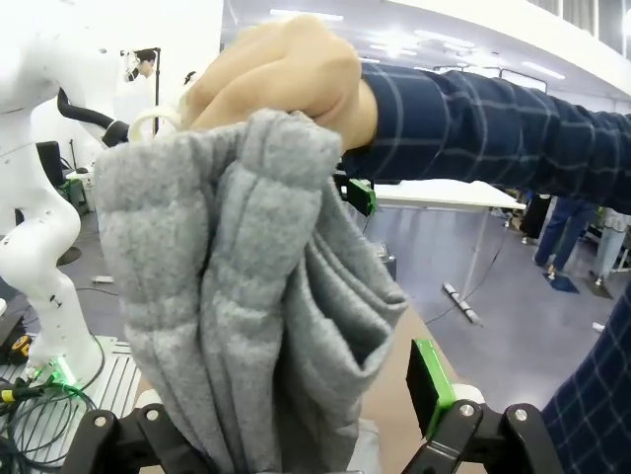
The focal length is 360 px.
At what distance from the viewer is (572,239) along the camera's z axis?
267.5cm

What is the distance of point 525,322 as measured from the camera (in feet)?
7.295

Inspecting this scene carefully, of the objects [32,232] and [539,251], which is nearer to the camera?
[32,232]

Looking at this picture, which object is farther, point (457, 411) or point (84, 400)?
point (84, 400)

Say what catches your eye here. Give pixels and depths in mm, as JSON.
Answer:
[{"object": "bunched pants", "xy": [236, 295], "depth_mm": 77}]

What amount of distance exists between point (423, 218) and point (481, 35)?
2751mm

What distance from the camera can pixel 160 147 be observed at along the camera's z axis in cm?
6.5

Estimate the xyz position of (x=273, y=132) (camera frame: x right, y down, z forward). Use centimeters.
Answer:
(-0.8, -2.3, 6.8)

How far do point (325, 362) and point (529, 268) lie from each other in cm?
356.9

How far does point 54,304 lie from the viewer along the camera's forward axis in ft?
1.871

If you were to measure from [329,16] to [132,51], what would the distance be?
3308 millimetres

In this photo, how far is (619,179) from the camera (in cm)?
26.5

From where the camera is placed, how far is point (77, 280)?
7.554 feet

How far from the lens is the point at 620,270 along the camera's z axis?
3002 mm

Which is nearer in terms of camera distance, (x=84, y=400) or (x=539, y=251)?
(x=84, y=400)

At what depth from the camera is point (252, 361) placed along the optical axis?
7.6cm

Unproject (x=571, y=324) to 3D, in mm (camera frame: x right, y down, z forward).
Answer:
(1940, 580, 2185)

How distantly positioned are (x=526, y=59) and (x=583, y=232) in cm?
317.8
